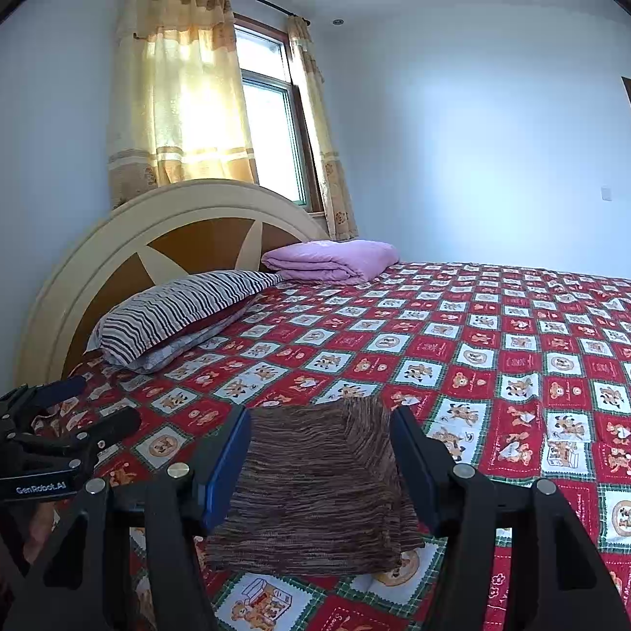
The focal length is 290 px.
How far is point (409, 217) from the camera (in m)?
1.826
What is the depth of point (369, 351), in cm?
56.5
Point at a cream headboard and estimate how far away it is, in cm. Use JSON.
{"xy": [195, 226], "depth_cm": 101.9}
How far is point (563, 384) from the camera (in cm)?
34.5
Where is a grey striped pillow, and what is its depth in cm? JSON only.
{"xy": [155, 314], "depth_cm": 60.2}
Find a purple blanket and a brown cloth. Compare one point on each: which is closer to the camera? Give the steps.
Purple blanket: pixel (357, 261), depth: about 106.5 cm
Brown cloth: pixel (322, 502), depth: about 24.2 cm
Depths: 24.2 < 106.5
Closer to the camera: brown cloth
